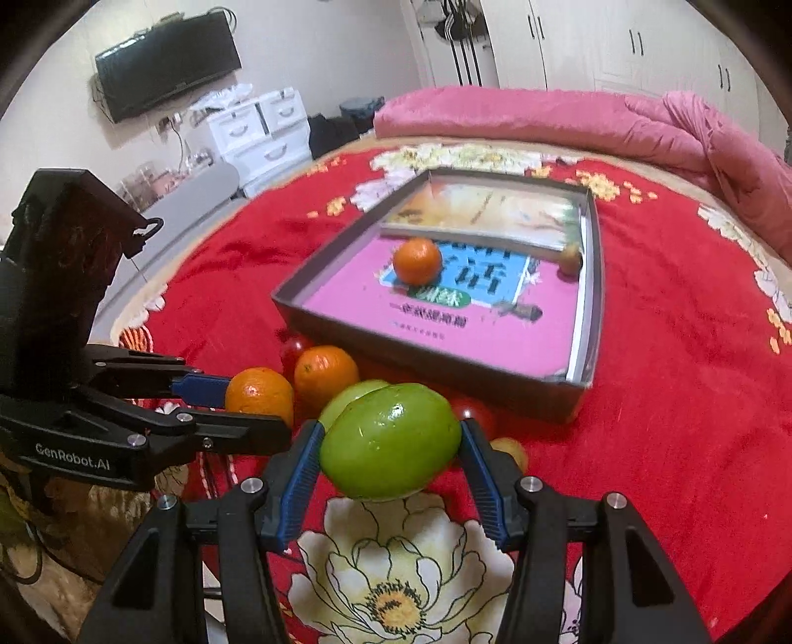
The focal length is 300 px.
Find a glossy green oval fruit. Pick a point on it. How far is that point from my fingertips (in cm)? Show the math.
Where the fingertips would meet: at (395, 430), depth: about 12.9 cm
Glossy green oval fruit: at (390, 448), depth: about 9.6 cm
Forward = object depth - fingertip depth = 9.6 - 12.9 = -3.3 cm
Right of the fingertips: about -0.2 cm
Down from the fingertips: about -0.3 cm
Distance = sqrt(forward^2 + right^2 + down^2) = sqrt((-3.3)^2 + (-0.2)^2 + (-0.3)^2) = 3.3 cm
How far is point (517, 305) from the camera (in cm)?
20.7
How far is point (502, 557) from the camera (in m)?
0.109
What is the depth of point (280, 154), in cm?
124.9
